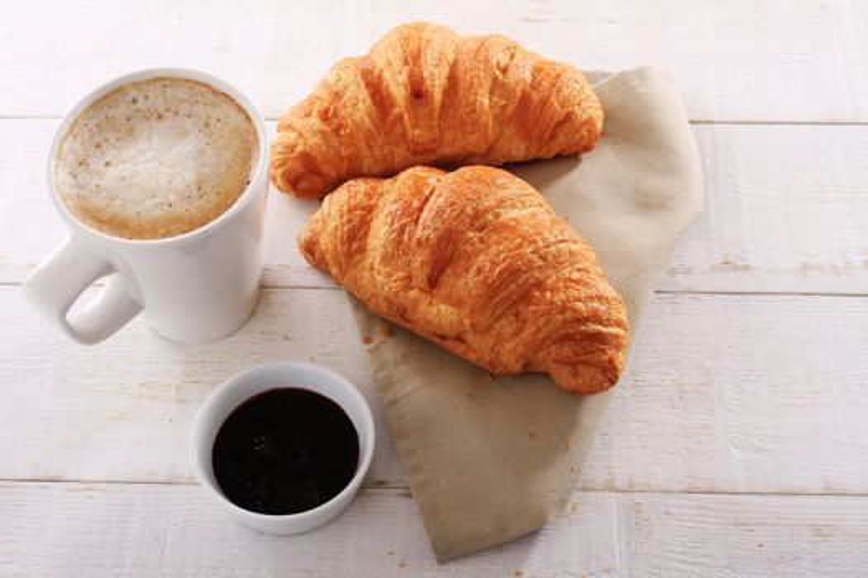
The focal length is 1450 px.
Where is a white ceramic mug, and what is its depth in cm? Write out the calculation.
Position in the image: (166, 266)
Endpoints: (57, 326), (265, 184)
Apparent size = √((265 − 57)² + (326 − 184)²) = 252 px
True size ≈ 10.3 cm
Depth = focal length × true size ÷ apparent size = 1450 × 10.3 ÷ 252 = 59.3 cm
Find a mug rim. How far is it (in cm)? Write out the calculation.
Position in the image: (149, 76)
Endpoints: (48, 170), (267, 137)
Apparent size = √((267 − 48)² + (170 − 137)²) = 221 px
True size ≈ 8.8 cm
Depth = focal length × true size ÷ apparent size = 1450 × 8.8 ÷ 221 = 57.7 cm
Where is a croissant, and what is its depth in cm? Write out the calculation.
Position in the image: (434, 109)
Endpoints: (278, 132), (589, 86)
Apparent size = √((589 − 278)² + (132 − 86)²) = 314 px
True size ≈ 14.4 cm
Depth = focal length × true size ÷ apparent size = 1450 × 14.4 ÷ 314 = 66.5 cm
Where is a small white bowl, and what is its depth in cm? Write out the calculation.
Position in the image: (262, 385)
Endpoints: (192, 456), (372, 418)
Apparent size = √((372 − 192)² + (456 − 418)²) = 184 px
True size ≈ 7.6 cm
Depth = focal length × true size ÷ apparent size = 1450 × 7.6 ÷ 184 = 59.9 cm
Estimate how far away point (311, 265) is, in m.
0.669
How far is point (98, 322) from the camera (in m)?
0.604
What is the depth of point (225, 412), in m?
0.599
